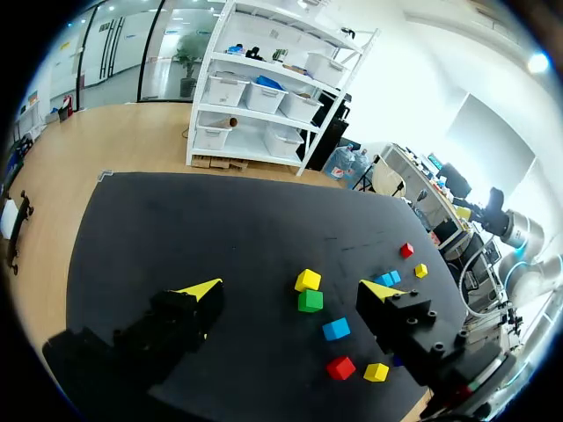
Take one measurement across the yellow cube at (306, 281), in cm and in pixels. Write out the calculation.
True size ≈ 3.7 cm
Edges: (297, 278), (318, 285)
Apparent size = √((318 - 297)² + (285 - 278)²) = 22 px
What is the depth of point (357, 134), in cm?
239.8
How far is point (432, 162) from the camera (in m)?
2.182
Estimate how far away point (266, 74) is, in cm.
135.4
